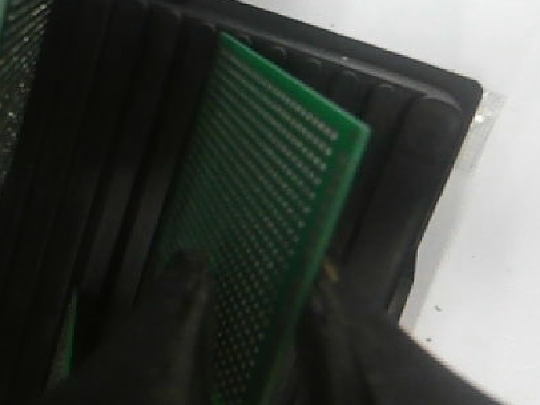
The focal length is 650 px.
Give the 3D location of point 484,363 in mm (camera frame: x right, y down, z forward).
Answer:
(64, 47, 203)

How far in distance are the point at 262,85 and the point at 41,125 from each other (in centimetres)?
7.5

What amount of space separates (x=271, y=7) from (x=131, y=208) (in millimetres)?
74

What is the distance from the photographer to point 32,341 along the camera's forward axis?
19.1 cm

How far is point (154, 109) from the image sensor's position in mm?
170

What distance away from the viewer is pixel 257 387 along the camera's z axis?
11.1 cm

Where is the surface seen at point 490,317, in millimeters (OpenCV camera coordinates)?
(65, 34, 200)

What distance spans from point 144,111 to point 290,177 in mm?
73

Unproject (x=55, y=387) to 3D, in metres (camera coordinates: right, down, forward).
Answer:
(-0.023, 0.020, 0.072)

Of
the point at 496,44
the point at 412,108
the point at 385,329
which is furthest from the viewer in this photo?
the point at 496,44

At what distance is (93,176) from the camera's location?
17.7cm

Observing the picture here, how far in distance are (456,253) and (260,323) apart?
105 millimetres

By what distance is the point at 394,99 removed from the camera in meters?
0.159

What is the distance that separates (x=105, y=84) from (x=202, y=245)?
0.055 m

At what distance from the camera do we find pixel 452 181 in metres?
0.196

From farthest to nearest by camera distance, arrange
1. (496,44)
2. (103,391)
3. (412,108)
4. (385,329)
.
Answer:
1. (496,44)
2. (412,108)
3. (385,329)
4. (103,391)

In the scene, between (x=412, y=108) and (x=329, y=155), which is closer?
(x=329, y=155)

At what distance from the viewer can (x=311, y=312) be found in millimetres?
99

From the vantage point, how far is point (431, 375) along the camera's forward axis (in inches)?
3.26

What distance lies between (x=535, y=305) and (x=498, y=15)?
8.5cm

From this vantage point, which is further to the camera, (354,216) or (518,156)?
(518,156)

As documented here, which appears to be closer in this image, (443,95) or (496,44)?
(443,95)

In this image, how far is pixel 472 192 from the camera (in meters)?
0.195
